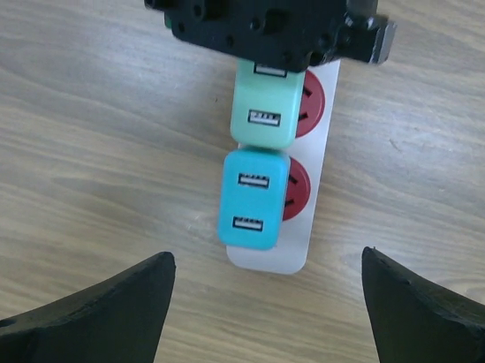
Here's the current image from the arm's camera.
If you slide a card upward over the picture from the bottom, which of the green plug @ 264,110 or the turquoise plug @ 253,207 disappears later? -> The green plug.
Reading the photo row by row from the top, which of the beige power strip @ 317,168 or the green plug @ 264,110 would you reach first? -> The green plug.
